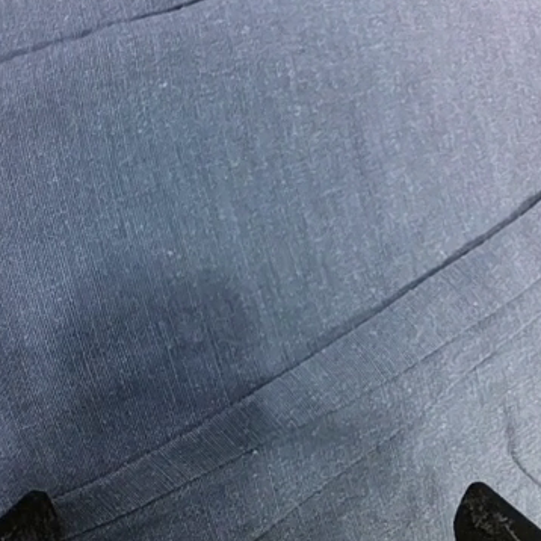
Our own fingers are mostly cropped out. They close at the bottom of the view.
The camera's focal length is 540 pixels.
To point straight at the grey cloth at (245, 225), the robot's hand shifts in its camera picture up.
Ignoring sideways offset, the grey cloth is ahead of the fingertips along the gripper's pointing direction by 3.3 centimeters.
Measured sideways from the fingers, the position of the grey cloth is 0.2 centimeters left.
